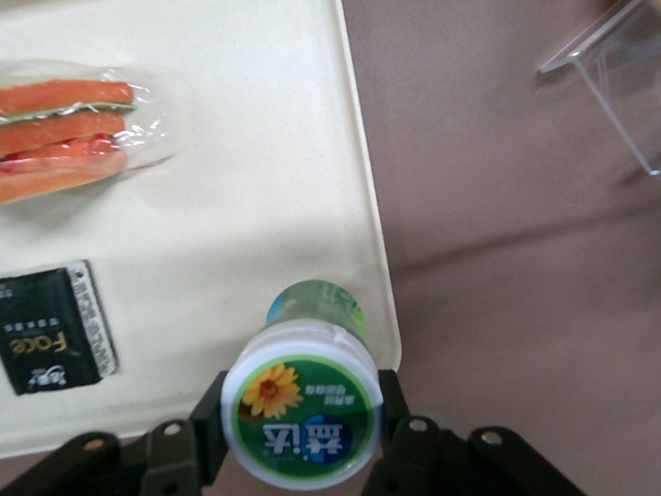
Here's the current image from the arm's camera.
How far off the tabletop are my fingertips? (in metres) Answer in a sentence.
The tips are 0.096 m up.

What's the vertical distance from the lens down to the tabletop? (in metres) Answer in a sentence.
The camera is at 0.237 m.

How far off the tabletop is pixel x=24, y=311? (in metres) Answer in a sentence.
Its height is 0.025 m.

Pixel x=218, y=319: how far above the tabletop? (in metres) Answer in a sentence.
Its height is 0.000 m.

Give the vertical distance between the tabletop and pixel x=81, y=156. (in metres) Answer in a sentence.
Its height is 0.031 m.

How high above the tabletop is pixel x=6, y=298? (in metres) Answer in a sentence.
It's 0.025 m up.

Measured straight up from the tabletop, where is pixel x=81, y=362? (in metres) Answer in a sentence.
It's 0.022 m up.

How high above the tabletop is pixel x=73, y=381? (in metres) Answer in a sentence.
Its height is 0.023 m.

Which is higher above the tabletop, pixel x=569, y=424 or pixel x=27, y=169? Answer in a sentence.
Pixel x=27, y=169 is higher.

